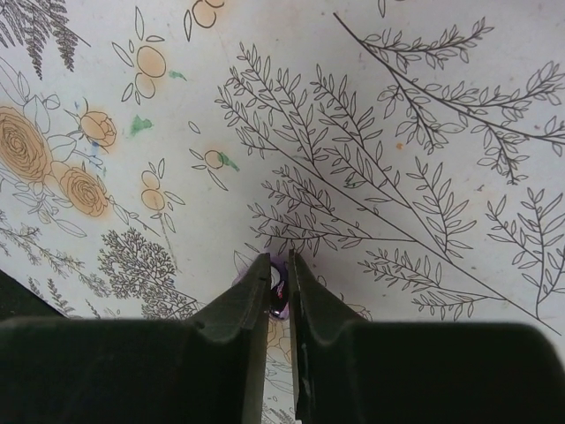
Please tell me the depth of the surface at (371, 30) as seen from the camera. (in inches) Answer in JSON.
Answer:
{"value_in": 4.1}
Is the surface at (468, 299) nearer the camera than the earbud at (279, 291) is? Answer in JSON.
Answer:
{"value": true}
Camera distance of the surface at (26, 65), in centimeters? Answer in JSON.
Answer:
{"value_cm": 15.1}
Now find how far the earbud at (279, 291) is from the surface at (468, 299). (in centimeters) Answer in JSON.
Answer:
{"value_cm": 7.7}
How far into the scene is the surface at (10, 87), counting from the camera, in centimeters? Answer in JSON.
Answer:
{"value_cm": 15.9}
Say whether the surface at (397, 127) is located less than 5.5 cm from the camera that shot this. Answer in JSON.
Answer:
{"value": false}
